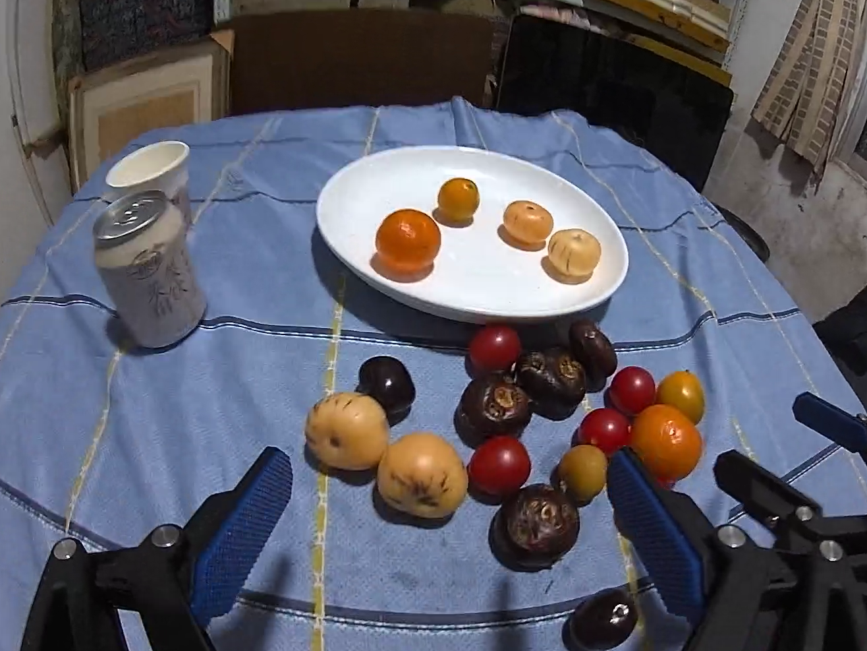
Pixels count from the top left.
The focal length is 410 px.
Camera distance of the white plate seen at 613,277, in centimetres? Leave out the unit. 29.2
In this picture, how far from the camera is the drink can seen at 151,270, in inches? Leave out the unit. 7.2
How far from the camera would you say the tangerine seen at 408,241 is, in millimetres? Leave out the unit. 263
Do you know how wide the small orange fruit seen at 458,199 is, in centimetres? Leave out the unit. 3.5
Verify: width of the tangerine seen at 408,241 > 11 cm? No
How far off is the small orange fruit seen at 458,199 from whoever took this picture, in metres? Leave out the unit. 0.323
